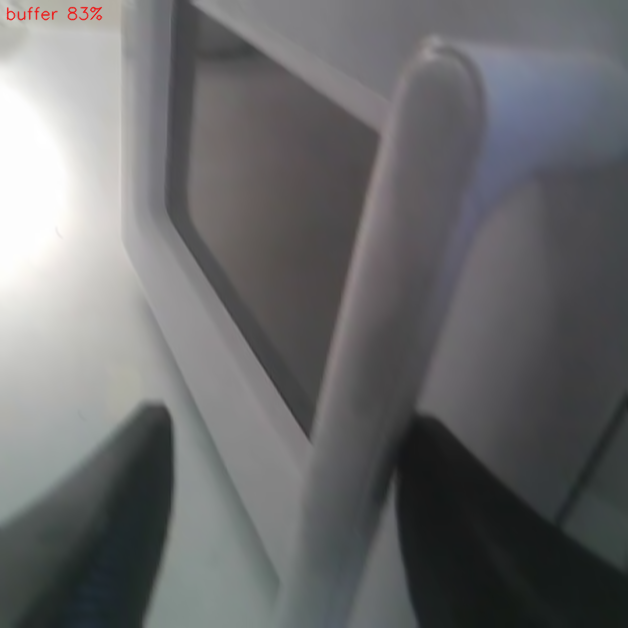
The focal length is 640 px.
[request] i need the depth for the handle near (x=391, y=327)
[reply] 104mm
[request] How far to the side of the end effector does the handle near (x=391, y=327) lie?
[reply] Right: 18mm
